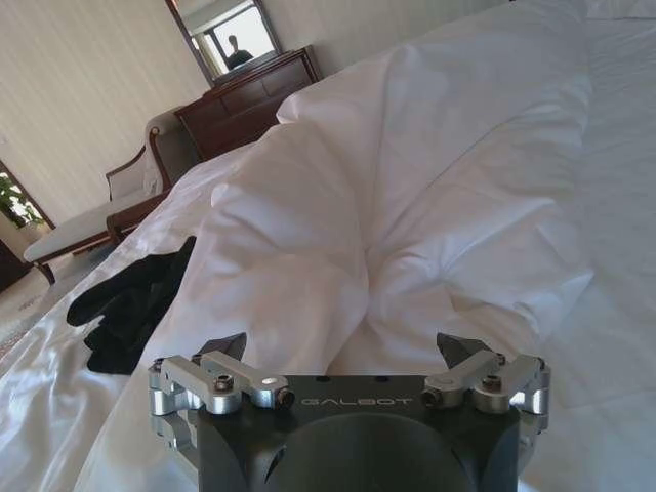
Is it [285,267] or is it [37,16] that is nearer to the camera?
[285,267]

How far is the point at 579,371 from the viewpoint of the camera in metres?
0.33

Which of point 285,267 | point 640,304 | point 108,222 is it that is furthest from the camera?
point 108,222

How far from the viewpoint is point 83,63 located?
3.47m

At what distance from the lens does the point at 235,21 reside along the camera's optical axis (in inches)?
126.92

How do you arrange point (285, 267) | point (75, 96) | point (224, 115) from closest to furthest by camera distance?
point (285, 267)
point (224, 115)
point (75, 96)

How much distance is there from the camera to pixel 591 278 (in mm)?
411

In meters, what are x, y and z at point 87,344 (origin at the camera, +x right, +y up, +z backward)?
(-0.359, -0.148, -0.612)

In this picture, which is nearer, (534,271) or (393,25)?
(534,271)

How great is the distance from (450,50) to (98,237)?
142.03 inches

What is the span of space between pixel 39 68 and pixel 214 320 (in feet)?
14.40

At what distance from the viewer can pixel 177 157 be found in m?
3.33

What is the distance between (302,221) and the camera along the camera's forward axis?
1.004ft

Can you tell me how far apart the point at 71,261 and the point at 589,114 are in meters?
4.71

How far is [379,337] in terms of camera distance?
1.097 ft

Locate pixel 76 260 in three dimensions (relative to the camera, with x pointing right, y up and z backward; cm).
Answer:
(-253.7, -12.4, -413.0)

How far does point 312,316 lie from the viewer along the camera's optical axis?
238 mm

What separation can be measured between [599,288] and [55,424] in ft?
2.16

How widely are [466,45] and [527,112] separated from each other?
0.402 ft

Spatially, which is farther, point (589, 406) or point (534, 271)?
point (534, 271)

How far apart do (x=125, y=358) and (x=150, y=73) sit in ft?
11.76

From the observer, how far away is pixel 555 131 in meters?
0.53

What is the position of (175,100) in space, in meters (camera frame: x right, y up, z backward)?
(-1.308, 1.331, -3.587)
